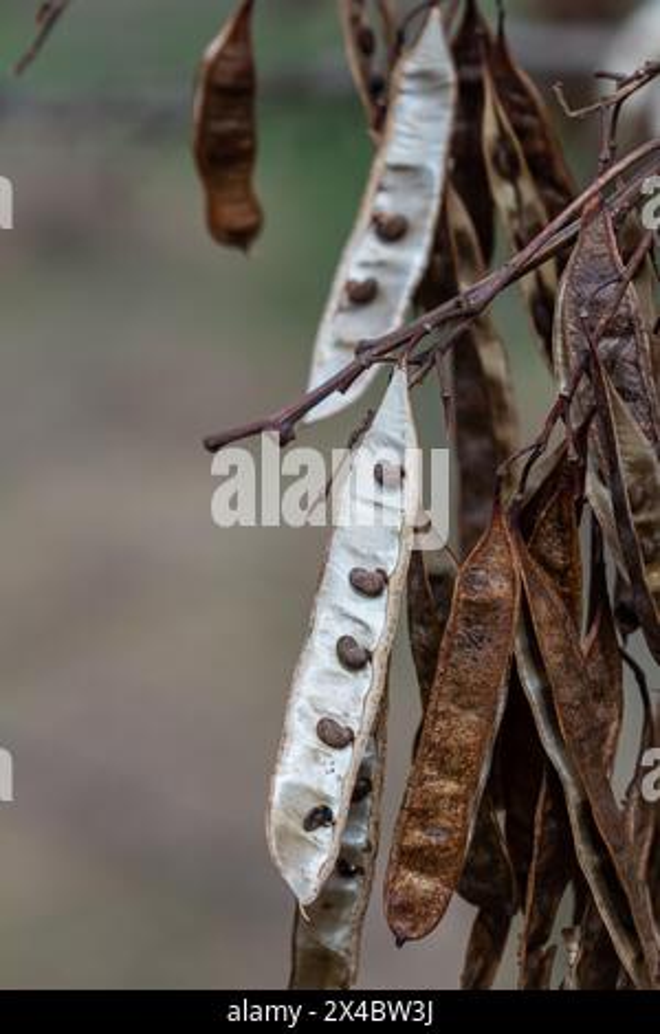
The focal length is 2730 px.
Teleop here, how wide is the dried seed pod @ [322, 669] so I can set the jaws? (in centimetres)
1.1 cm
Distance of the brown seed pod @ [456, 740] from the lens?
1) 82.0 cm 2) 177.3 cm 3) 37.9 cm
3
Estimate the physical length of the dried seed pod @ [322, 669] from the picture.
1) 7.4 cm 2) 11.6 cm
1
